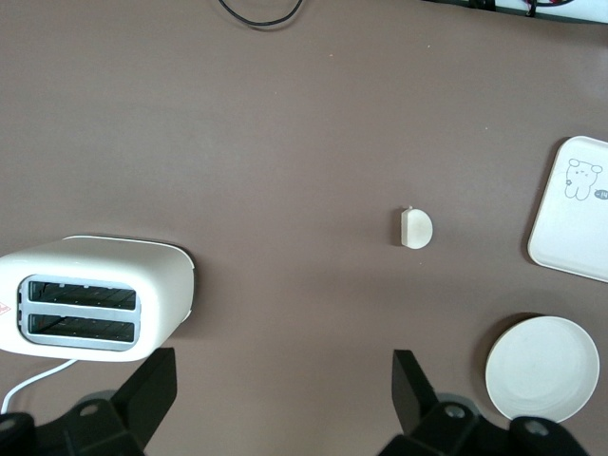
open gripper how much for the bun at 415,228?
roughly 51 mm

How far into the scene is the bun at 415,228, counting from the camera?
roughly 574 mm

